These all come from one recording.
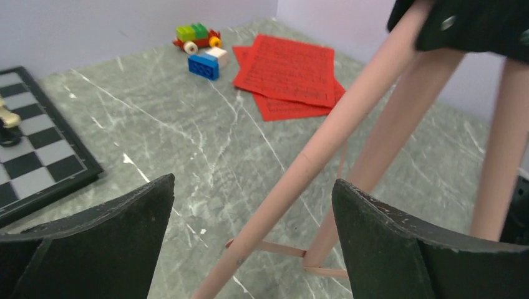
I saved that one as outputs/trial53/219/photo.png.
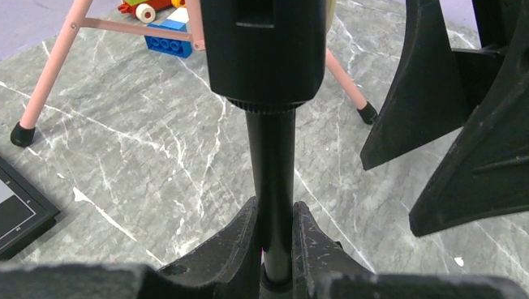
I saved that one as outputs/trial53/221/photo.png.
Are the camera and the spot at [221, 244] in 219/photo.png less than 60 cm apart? yes
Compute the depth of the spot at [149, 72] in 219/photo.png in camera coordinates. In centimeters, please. Measured from the camera, the spot at [149, 72] in 219/photo.png is 54.8 cm away.
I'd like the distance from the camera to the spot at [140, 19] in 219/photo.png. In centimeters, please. The spot at [140, 19] in 219/photo.png has a depth from the camera of 57.1 cm.
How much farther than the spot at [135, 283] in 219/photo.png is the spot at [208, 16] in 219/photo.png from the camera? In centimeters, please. The distance from the camera to the spot at [208, 16] in 219/photo.png minus the distance to the spot at [135, 283] in 219/photo.png comes out to 58.0 cm.
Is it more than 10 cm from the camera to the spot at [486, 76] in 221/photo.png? yes
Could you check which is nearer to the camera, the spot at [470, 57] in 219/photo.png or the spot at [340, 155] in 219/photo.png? Of the spot at [470, 57] in 219/photo.png and the spot at [340, 155] in 219/photo.png, the shallower in depth is the spot at [340, 155] in 219/photo.png.
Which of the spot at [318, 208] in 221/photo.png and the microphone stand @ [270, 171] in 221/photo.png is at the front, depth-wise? Of the spot at [318, 208] in 221/photo.png and the microphone stand @ [270, 171] in 221/photo.png, the one in front from the camera's view is the microphone stand @ [270, 171] in 221/photo.png.
